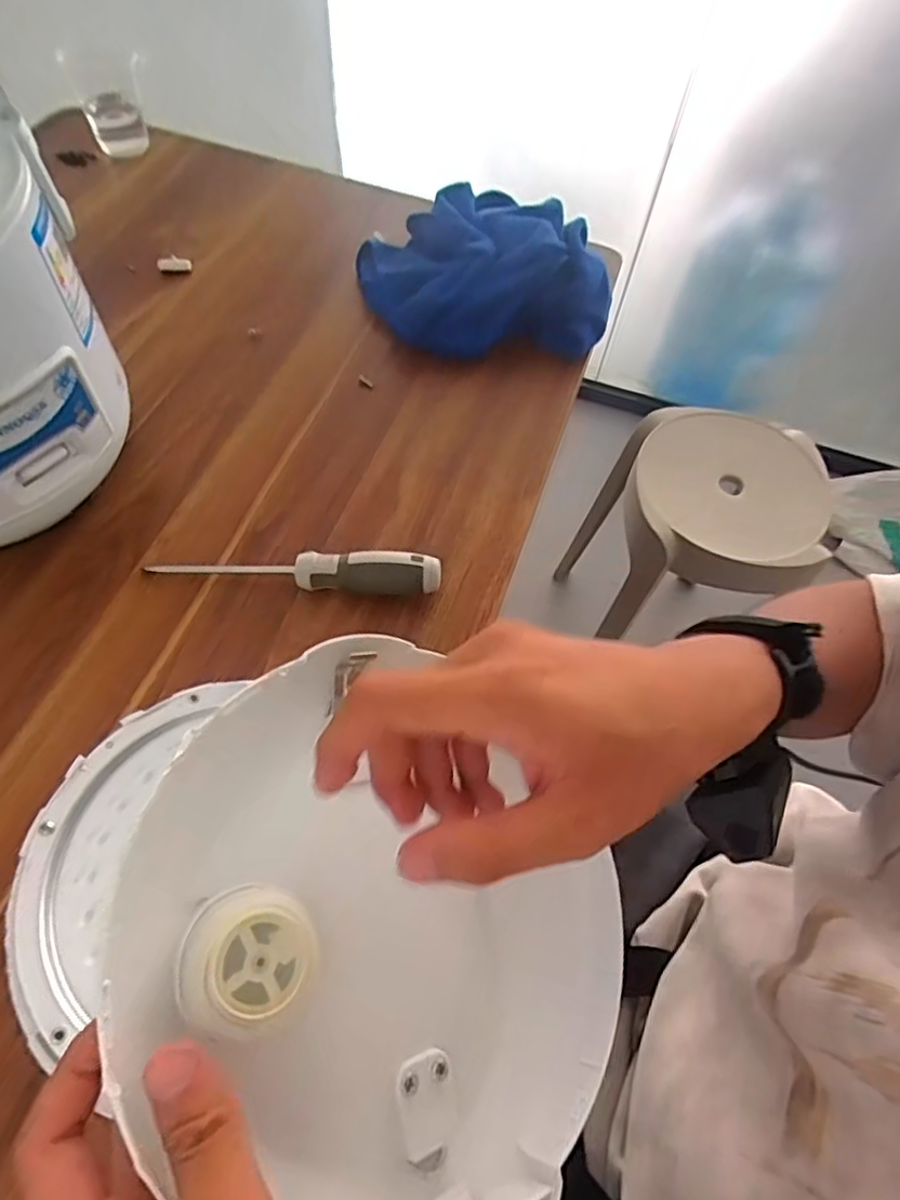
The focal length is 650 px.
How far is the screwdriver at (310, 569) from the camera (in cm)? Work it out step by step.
Edges: (142, 571), (442, 571)
Physical span across the line of sight ≈ 18.7 cm
Apparent span = 442 - 142 = 300 px
Distance = focal length · physical span / apparent span = 650 · 18.7 / 300 = 40.5 cm
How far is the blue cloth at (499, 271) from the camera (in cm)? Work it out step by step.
Edges: (356, 275), (609, 275)
Physical span across the line of sight ≈ 20.9 cm
Apparent span = 609 - 356 = 253 px
Distance = focal length · physical span / apparent span = 650 · 20.9 / 253 = 53.7 cm
